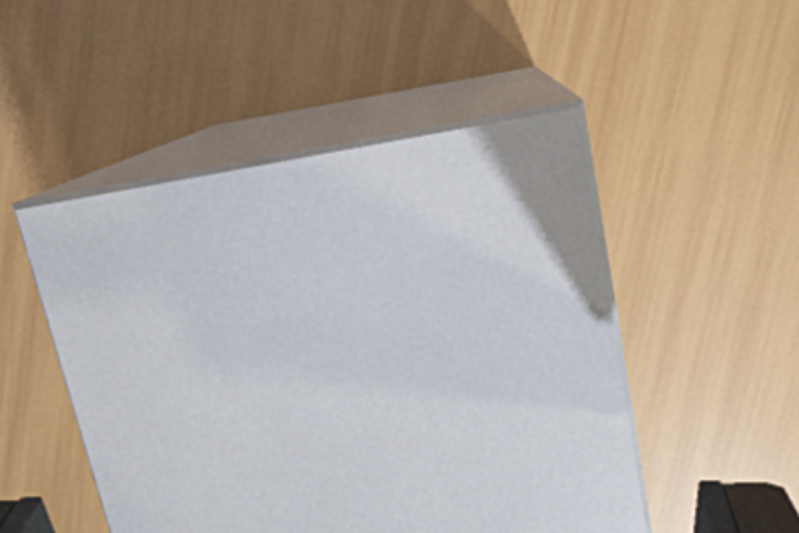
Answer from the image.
how far the spot at (228, 448) from gripper fingers Answer: ~2.5 cm
Which way and how far, on each of its three axes, should the hand travel to reach the box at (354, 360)? Answer: left 0.4 cm / up 0.7 cm / forward 1.8 cm
What's the spacing between the jaw tips and the spot at (515, 258)? Answer: ~3.3 cm
